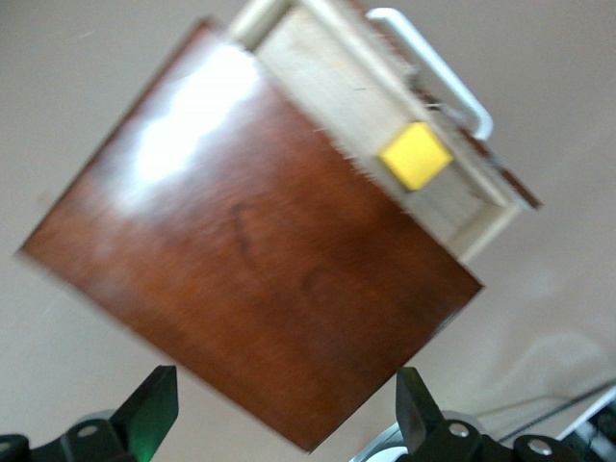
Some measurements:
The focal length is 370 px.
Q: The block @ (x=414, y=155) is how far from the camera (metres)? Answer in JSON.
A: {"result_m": 0.385}
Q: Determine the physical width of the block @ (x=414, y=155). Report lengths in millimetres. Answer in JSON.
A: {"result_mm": 55}
